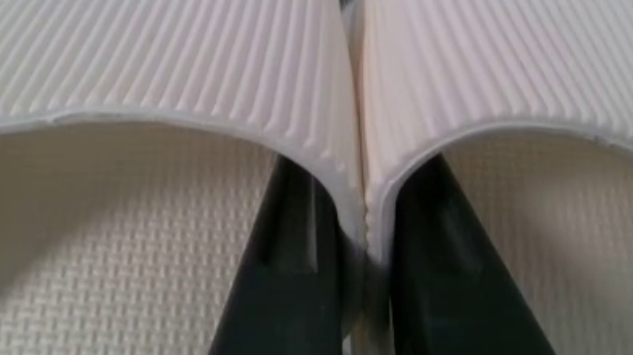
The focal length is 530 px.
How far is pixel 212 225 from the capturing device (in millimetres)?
132

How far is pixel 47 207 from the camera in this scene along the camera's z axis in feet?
0.420

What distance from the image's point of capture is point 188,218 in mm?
133

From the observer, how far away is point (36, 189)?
130mm
